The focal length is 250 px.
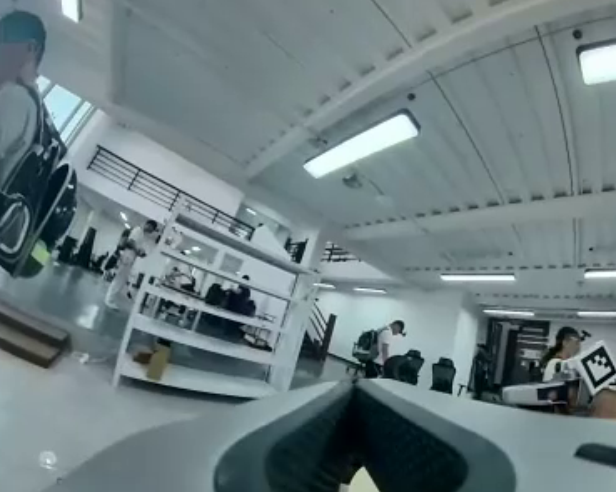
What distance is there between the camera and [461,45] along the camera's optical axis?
0.98m

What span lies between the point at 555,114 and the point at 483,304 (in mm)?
4347

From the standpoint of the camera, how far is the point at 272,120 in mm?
2371

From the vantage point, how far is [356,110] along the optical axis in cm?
192.2

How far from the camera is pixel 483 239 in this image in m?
3.05

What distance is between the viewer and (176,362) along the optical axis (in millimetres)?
2924

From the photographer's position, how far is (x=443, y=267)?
4289 mm

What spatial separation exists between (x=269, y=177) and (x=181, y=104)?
1.44 metres

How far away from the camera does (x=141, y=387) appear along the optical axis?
2205 mm

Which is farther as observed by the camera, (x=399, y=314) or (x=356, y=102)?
(x=399, y=314)

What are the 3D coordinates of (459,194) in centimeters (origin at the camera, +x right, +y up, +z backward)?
(163.8, 58.1, -240.9)

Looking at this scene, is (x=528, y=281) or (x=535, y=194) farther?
(x=528, y=281)

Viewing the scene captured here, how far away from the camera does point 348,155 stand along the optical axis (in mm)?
1940

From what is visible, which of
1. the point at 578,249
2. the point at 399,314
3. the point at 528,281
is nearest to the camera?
the point at 578,249

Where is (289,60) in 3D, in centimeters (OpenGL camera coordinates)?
(-17.1, 138.2, -165.8)

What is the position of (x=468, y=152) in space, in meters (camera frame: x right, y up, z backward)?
(1.370, 0.835, -1.851)

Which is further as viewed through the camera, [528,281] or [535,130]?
[528,281]

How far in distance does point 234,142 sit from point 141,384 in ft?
9.51

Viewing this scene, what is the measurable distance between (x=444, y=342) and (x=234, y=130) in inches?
193.66

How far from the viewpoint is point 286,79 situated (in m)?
1.84

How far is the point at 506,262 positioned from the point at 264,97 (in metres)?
4.25

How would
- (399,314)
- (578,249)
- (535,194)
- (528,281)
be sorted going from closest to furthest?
(535,194) → (578,249) → (528,281) → (399,314)

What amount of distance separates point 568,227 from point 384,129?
2623 mm
